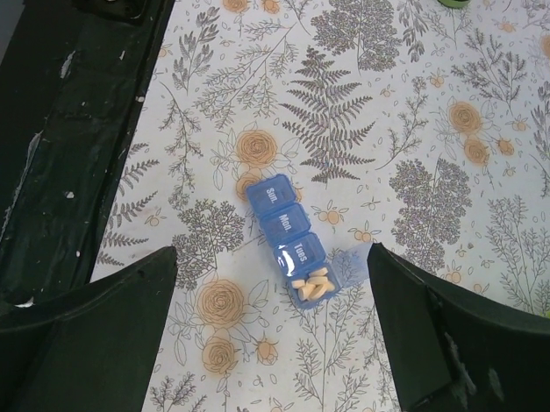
What depth does the camera see the surface at (99, 391) at? Measure in cm. Just the number.
8
what is distance between the surface at (182, 79) and the surface at (143, 63)
Measure in cm. Just the number.
4
Does the surface at (4, 103) lie beyond 70 cm of the camera? (yes/no)
No
What's the camera depth reading for the surface at (143, 63)? Measure in cm. Just the number.
34
